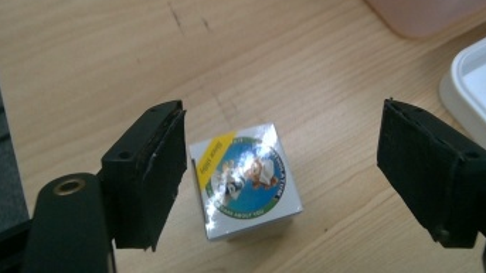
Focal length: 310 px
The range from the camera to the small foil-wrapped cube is 14.3 cm.
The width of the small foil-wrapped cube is 4.1 cm.
